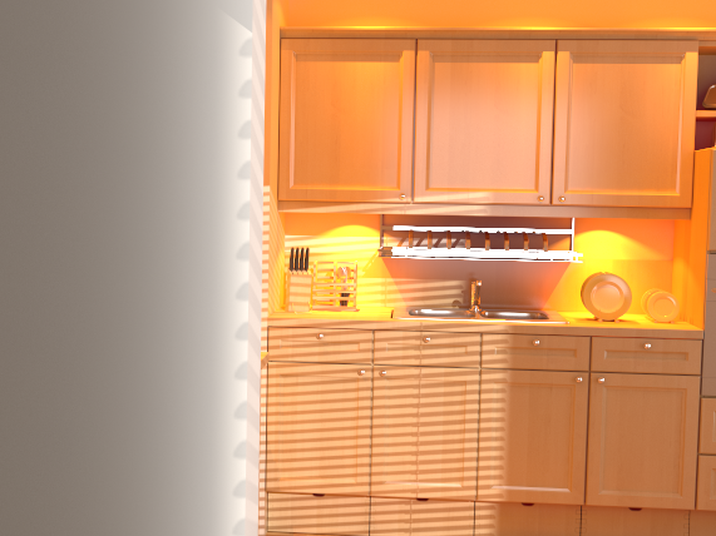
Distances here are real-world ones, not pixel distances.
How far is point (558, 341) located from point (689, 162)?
0.98m

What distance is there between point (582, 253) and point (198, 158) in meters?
4.27

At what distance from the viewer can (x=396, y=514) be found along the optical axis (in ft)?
15.8

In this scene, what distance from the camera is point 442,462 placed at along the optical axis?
15.5 feet

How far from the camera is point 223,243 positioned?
3.70 ft

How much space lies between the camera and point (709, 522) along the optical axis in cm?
476

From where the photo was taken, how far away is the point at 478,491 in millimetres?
4716

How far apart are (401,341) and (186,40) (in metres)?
3.63

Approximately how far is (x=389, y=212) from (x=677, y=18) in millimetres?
1594

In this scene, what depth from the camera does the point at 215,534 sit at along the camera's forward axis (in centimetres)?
115

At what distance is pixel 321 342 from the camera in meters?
4.71

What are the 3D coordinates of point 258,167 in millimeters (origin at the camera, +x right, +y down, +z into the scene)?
(-106, -108, 1182)

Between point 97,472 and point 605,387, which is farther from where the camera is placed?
point 605,387

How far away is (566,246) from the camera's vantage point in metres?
5.23

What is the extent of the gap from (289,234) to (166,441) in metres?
4.16

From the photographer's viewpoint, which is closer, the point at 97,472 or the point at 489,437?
the point at 97,472

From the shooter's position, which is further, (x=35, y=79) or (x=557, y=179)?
(x=557, y=179)

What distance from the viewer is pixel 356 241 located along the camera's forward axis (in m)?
5.27

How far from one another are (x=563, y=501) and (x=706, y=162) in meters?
1.53

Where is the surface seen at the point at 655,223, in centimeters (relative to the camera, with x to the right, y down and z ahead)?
(137, -20, 520)

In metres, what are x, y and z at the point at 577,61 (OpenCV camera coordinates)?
(0.94, -0.89, 4.85)
